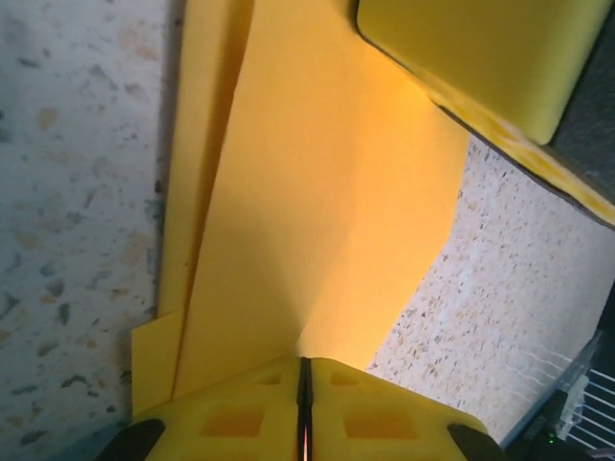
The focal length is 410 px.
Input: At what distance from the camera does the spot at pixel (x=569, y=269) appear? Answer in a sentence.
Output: The range from the camera to the spot at pixel (x=569, y=269) is 29.1 centimeters.
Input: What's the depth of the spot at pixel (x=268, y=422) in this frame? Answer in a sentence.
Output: From the look of it, the spot at pixel (x=268, y=422) is 6.3 centimeters from the camera.
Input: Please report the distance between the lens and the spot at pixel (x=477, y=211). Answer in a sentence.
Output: The range from the camera to the spot at pixel (x=477, y=211) is 14.3 centimeters.
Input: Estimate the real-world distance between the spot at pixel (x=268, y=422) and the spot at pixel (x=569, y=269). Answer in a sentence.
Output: The distance separating the spot at pixel (x=268, y=422) and the spot at pixel (x=569, y=269) is roughly 29.8 centimeters.
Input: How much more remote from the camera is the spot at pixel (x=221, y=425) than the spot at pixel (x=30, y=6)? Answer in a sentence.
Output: The front-to-back separation from the spot at pixel (x=30, y=6) back to the spot at pixel (x=221, y=425) is 2.6 centimeters.
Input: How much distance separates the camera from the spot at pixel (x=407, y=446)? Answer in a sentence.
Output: In this image, the depth of the spot at pixel (x=407, y=446) is roughly 5.7 centimeters.
